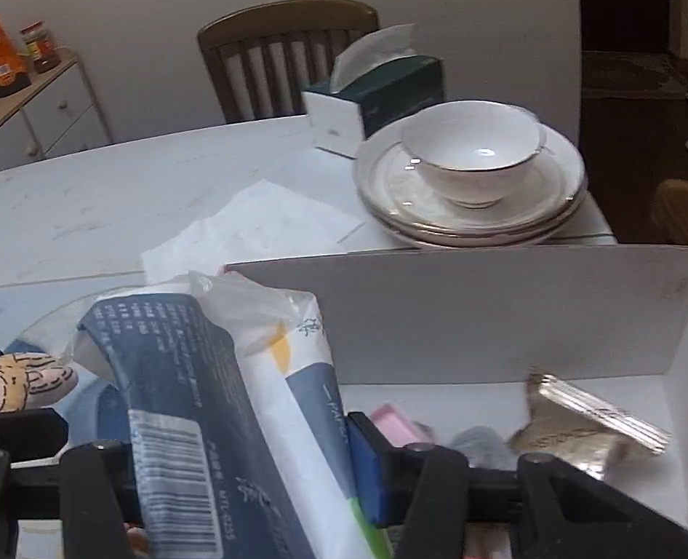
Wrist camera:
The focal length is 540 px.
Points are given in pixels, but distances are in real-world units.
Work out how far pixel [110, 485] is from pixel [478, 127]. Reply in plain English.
Best guess: 427 millimeters.
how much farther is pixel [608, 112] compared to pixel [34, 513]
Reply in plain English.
My estimate is 2053 millimeters.
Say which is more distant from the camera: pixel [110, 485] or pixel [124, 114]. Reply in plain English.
It's pixel [124, 114].
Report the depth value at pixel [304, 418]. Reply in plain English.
Depth: 118 millimeters.
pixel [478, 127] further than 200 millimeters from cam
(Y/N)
Y
